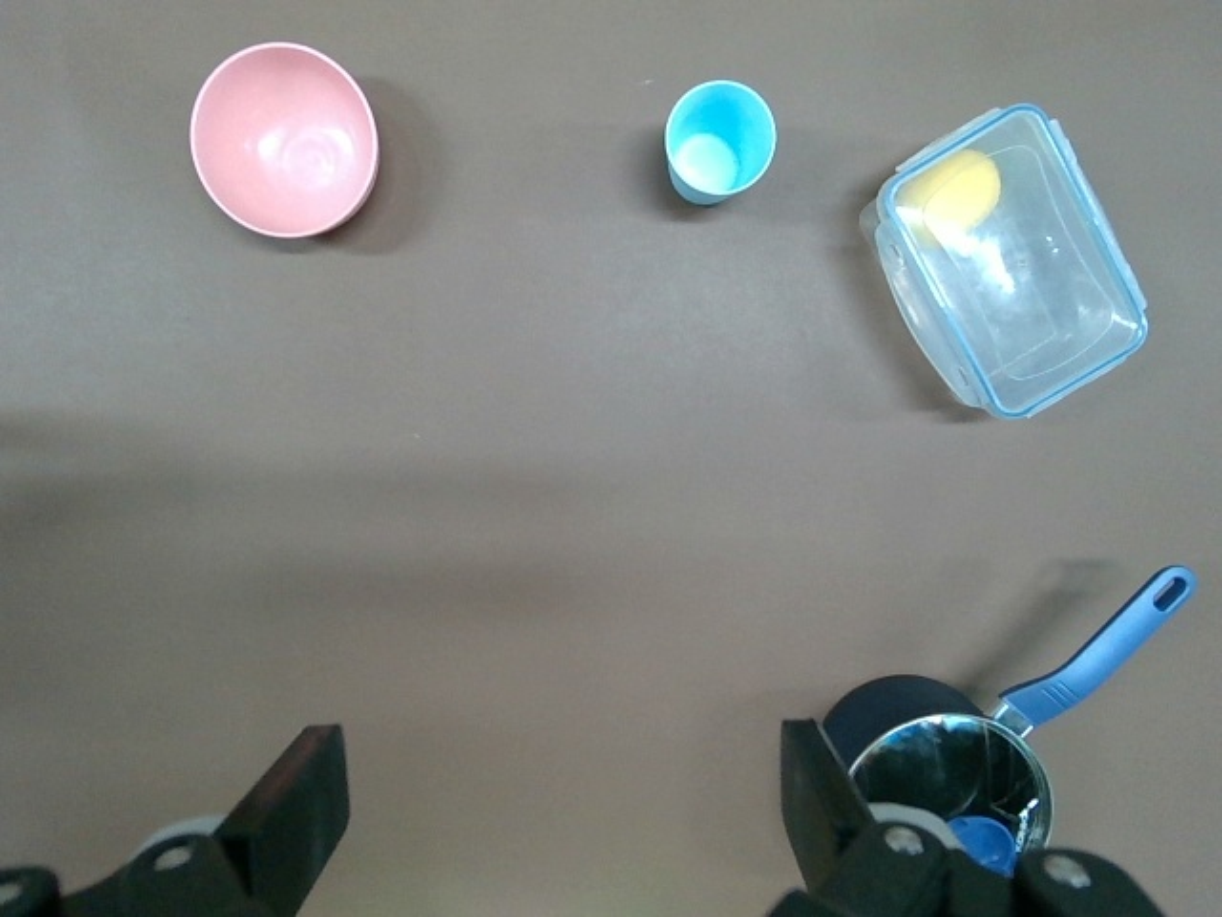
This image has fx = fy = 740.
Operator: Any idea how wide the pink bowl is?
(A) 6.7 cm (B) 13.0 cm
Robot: B
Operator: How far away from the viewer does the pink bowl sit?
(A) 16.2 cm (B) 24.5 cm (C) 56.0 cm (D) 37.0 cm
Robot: C
